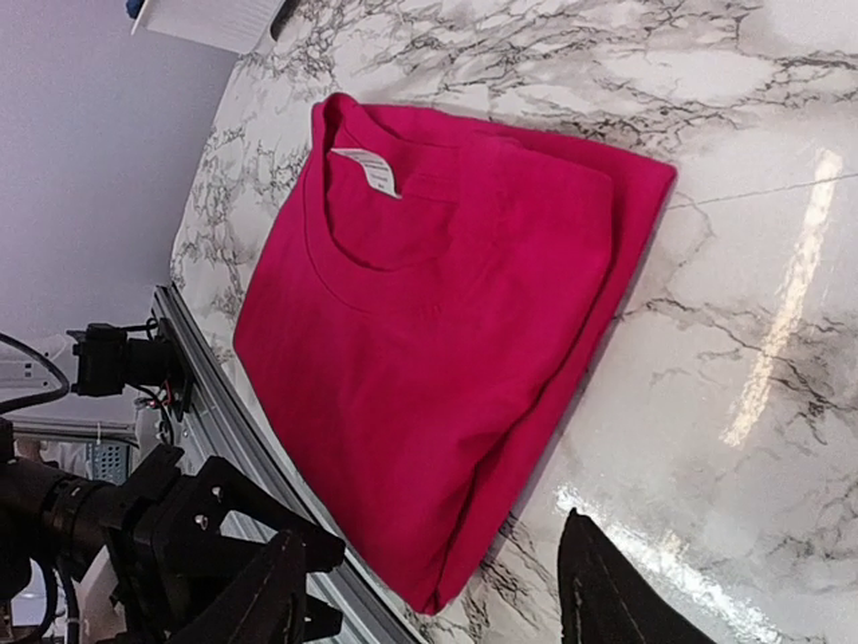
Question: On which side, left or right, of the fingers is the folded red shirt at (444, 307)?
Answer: right

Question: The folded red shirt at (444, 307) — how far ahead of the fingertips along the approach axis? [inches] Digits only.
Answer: 4.7

